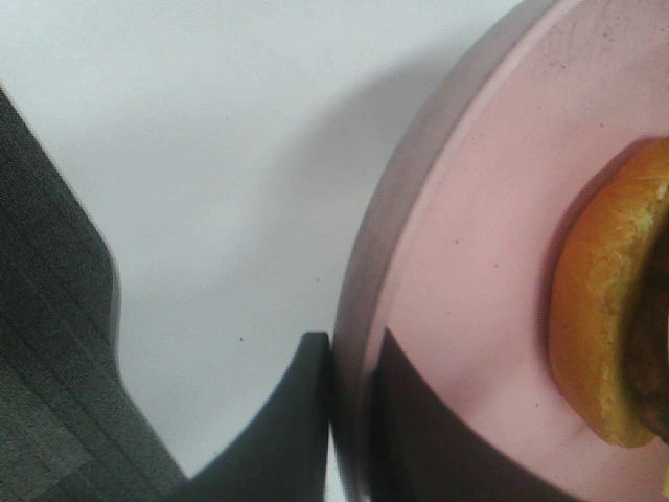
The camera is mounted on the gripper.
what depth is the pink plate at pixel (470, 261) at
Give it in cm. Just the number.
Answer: 13.3
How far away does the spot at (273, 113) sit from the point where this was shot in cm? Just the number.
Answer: 22.1
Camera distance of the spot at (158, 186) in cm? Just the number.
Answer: 20.6
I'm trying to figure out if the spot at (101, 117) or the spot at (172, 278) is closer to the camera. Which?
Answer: spot at (101, 117)
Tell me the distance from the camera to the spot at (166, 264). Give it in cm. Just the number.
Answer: 21.7
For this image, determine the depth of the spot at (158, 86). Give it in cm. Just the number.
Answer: 19.6
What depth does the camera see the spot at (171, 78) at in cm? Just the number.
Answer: 19.8
